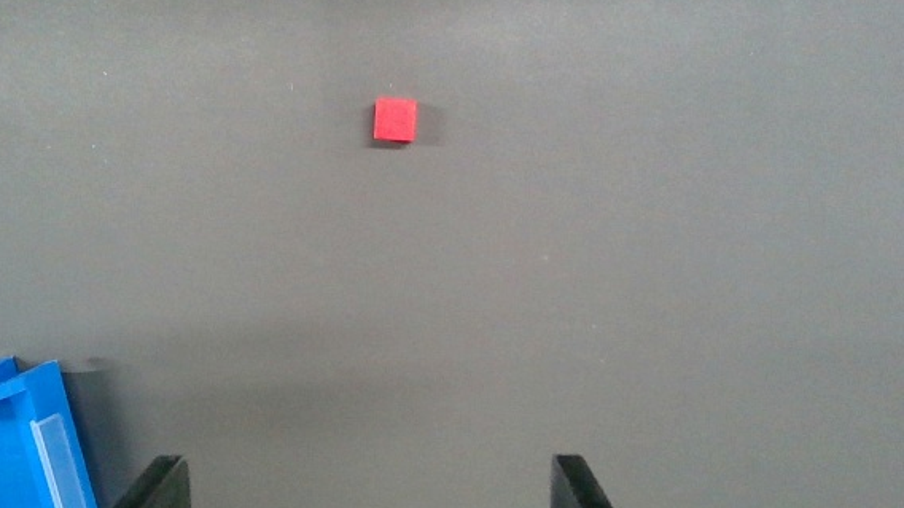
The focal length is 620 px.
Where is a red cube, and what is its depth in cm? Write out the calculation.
Location: (392, 113)
Opposite edges: (395, 97), (395, 140)
Apparent span = 140 - 97 = 43 px
Actual span: about 3.8 cm
Depth = focal length * actual span / apparent span = 620 * 3.8 / 43 = 54.8 cm
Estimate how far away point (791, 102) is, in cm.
56.4
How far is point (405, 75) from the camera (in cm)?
57.0
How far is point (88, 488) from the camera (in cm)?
63.4
